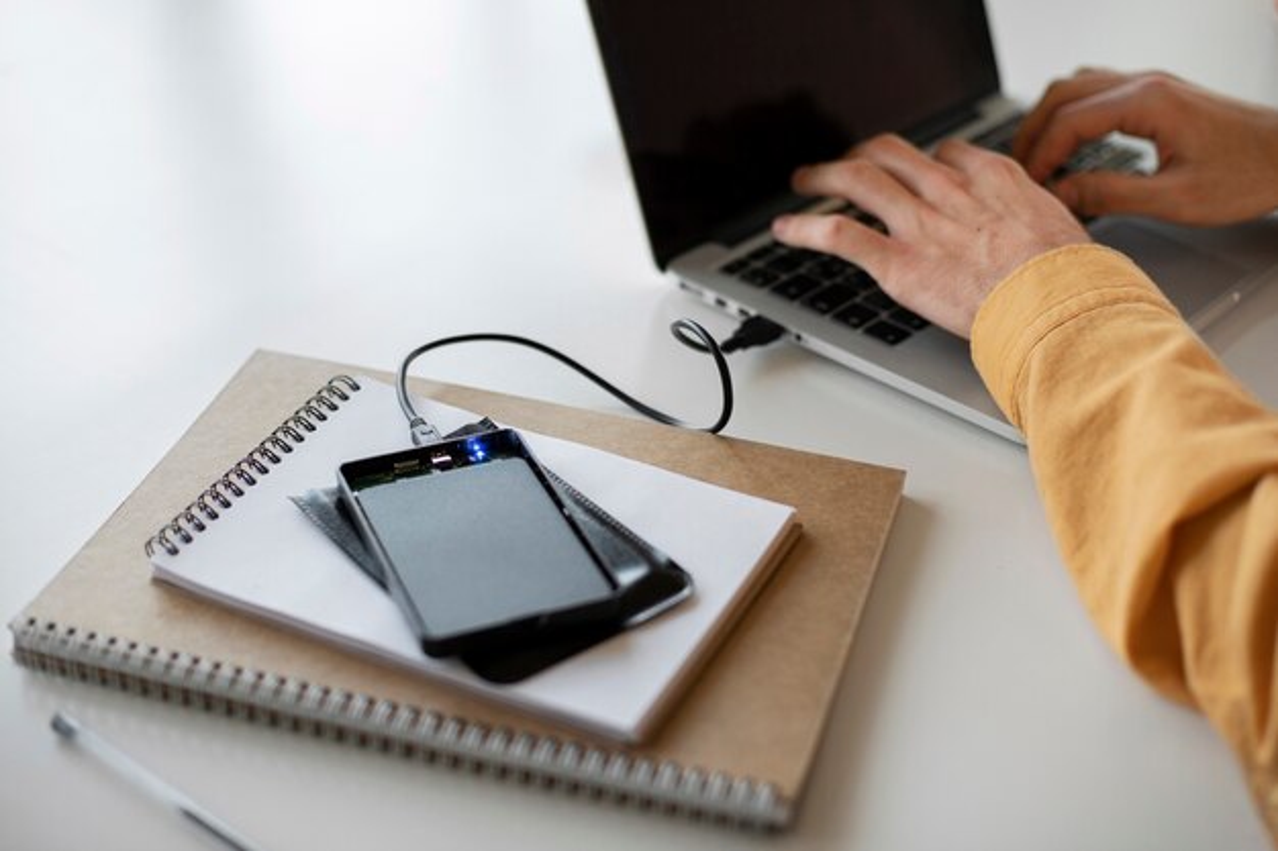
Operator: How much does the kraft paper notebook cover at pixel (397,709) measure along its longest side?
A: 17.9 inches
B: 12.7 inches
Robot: B: 12.7 inches
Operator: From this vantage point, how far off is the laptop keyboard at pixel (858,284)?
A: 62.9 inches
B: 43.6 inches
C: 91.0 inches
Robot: B: 43.6 inches
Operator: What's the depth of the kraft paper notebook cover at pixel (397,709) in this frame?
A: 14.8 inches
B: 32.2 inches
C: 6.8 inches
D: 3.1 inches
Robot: B: 32.2 inches
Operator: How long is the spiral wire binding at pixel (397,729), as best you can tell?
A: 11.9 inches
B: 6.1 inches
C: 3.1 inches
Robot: A: 11.9 inches
